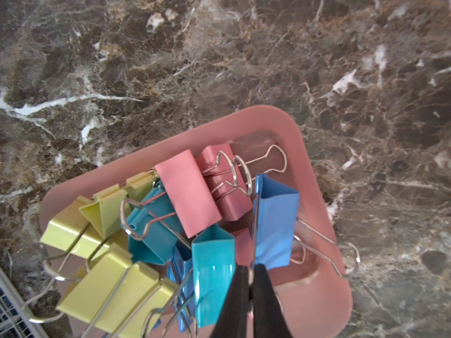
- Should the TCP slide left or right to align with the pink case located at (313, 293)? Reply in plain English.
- Measured against the claw, the pink case located at (313, 293) lies right.
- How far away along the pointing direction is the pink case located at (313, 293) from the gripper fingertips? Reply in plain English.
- Ignoring sideways offset, the pink case located at (313, 293) is ahead of the fingertips along the approach axis by 3 centimeters.
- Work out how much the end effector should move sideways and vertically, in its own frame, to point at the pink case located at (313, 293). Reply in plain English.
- The alignment correction needed for the pink case located at (313, 293) in gripper coordinates is 5 centimeters to the right and 6 centimeters down.
